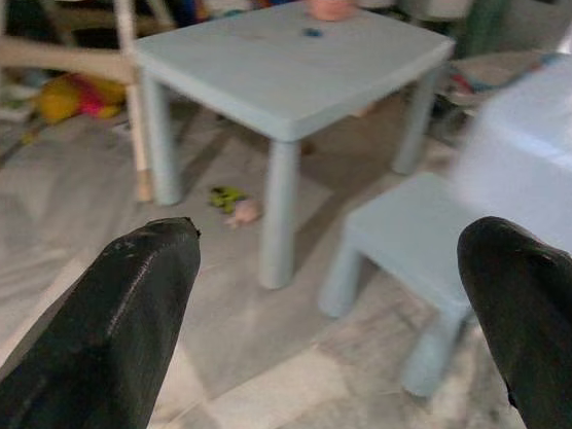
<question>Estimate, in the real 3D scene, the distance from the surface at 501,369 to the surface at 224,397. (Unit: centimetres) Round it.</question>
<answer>80 centimetres</answer>
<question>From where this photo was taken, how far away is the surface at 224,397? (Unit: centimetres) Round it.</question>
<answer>80 centimetres</answer>
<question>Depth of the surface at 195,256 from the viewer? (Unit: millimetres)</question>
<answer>102 millimetres</answer>
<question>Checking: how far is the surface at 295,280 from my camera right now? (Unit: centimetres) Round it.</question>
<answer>99 centimetres</answer>
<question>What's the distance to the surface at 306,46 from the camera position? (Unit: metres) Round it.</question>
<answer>0.97 metres</answer>
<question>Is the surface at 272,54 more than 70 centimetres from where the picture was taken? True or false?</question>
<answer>true</answer>
